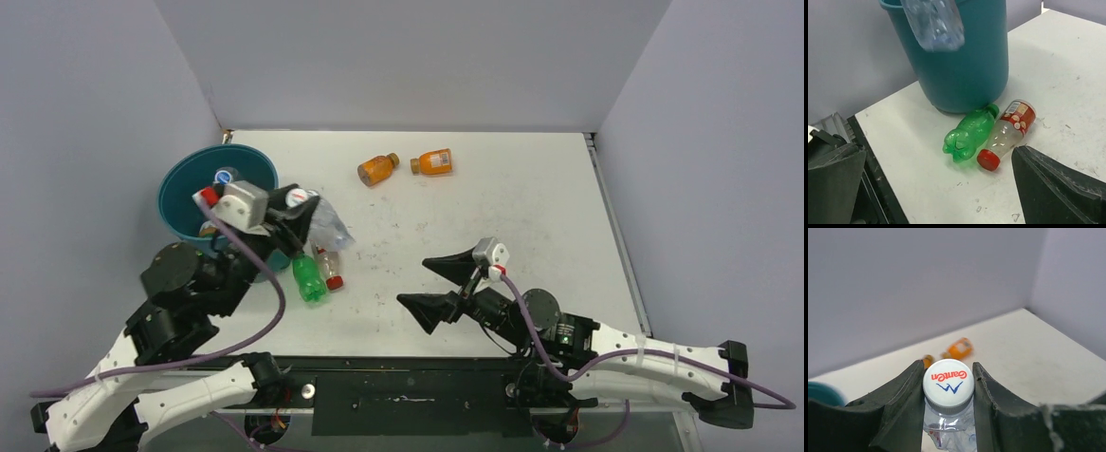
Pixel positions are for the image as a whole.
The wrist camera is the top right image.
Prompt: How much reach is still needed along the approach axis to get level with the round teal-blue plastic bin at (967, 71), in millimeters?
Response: 313 mm.

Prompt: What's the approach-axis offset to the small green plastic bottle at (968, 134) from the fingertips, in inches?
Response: 8.4 in.

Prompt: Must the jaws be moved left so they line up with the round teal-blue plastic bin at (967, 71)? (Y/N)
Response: N.

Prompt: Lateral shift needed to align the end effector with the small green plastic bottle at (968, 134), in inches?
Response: 2.0 in to the right.

